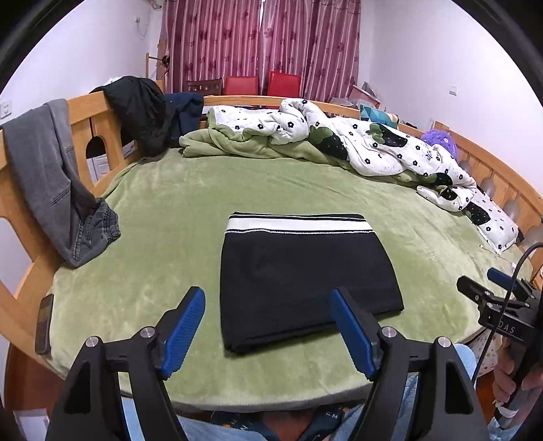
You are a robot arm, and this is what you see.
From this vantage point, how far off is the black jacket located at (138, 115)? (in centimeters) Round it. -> 65 centimetres
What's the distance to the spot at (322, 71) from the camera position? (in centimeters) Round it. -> 202 centimetres
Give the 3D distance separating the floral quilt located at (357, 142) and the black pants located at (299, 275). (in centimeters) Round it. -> 77 centimetres
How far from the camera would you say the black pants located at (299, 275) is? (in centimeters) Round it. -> 36 centimetres
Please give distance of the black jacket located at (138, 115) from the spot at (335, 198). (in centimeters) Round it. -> 83 centimetres
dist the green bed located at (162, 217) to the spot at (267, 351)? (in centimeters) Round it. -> 43 centimetres
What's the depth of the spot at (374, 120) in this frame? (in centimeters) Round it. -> 102 centimetres
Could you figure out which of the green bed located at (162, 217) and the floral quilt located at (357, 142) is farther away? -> The floral quilt
